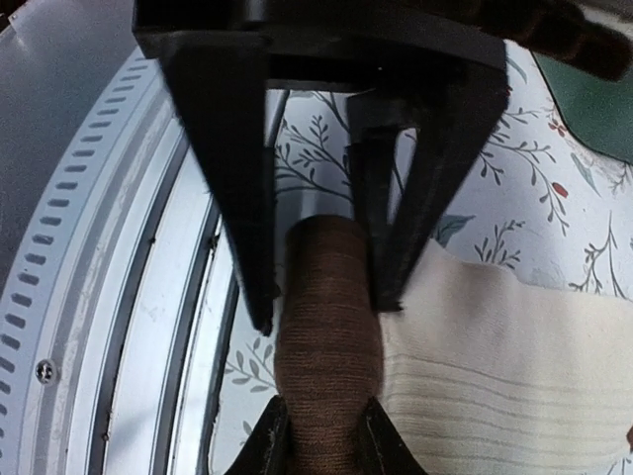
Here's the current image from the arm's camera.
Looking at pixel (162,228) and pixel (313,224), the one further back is pixel (162,228).
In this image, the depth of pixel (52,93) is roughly 190 mm.
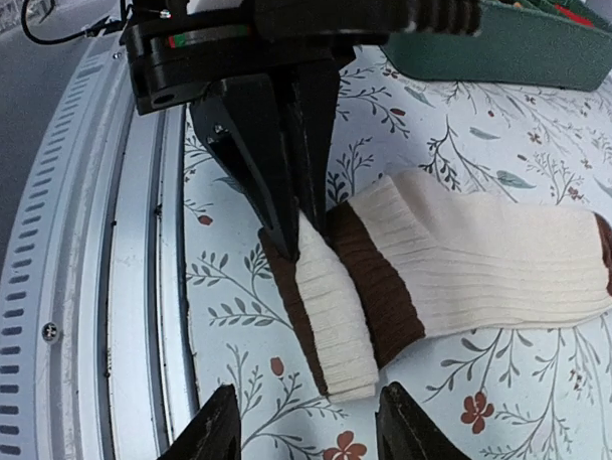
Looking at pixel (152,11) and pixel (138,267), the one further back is pixel (152,11).
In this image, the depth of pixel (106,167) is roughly 203 mm.
